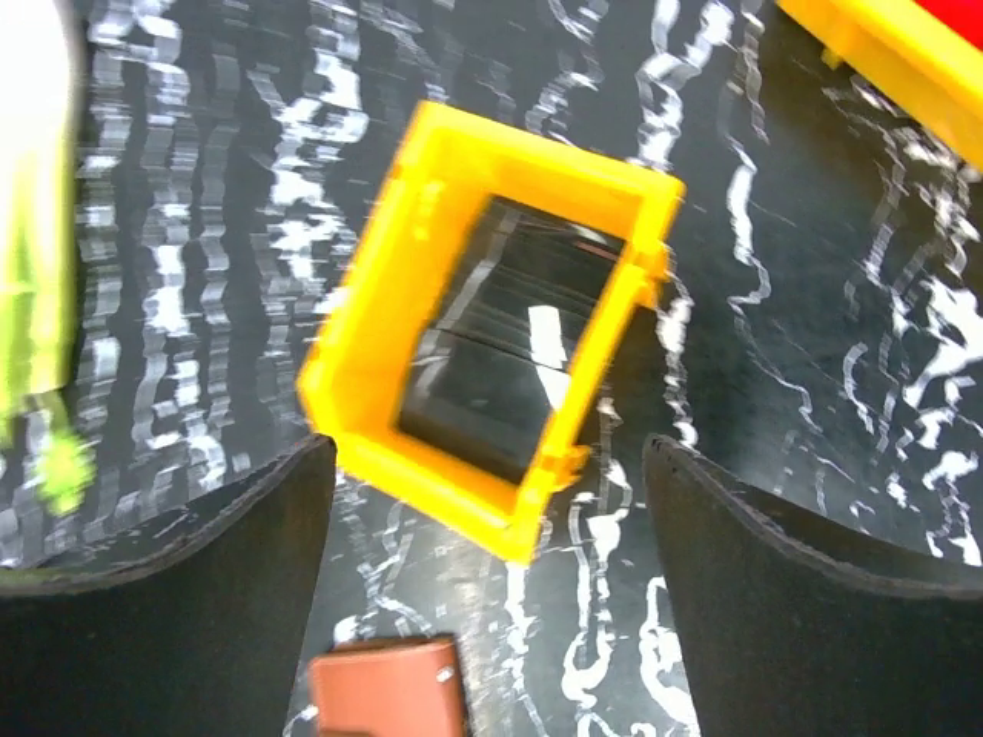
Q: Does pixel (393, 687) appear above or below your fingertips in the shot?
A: below
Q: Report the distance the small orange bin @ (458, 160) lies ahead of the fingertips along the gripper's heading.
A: around 0.185 meters
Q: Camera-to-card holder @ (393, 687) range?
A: around 0.314 meters
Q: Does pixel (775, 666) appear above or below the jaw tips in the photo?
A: below
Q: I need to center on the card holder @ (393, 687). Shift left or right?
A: left
